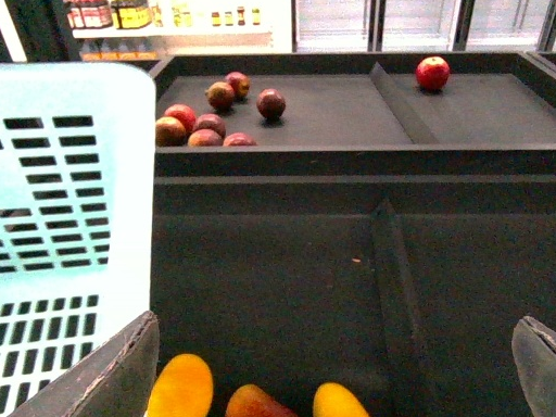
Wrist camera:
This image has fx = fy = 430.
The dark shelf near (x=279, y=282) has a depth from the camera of 66.5 cm.
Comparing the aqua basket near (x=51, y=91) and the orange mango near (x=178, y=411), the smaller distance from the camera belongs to the aqua basket.
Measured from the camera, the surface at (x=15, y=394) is 33.1 cm away.
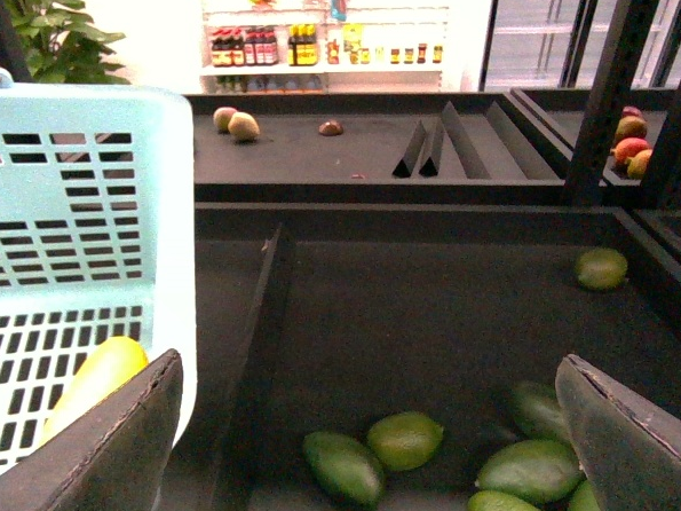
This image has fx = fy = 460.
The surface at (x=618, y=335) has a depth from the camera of 66.7 cm.
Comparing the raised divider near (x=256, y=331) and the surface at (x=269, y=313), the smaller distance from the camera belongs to the raised divider near (x=256, y=331).
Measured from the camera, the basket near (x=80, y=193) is 35.8 cm away.
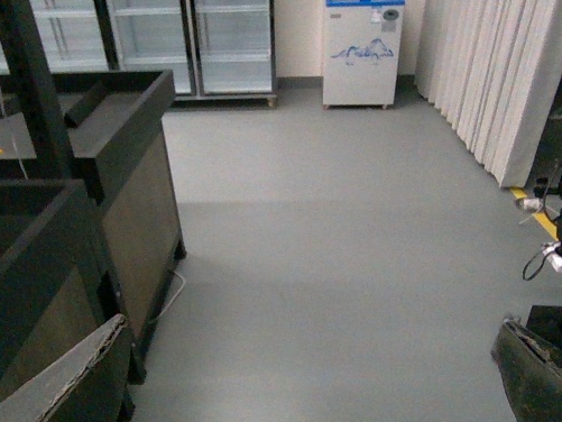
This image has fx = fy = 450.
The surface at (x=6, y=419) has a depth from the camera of 6.6 cm.
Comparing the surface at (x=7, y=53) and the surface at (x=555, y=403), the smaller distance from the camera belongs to the surface at (x=555, y=403).
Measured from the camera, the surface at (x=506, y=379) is 9.5 cm away.
